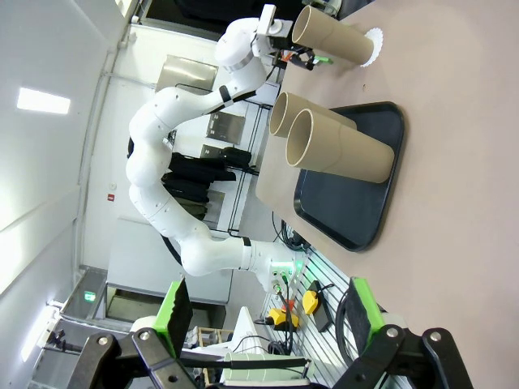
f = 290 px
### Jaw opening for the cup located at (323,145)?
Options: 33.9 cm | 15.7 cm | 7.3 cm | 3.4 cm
7.3 cm

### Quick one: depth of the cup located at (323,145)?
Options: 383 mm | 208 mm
383 mm

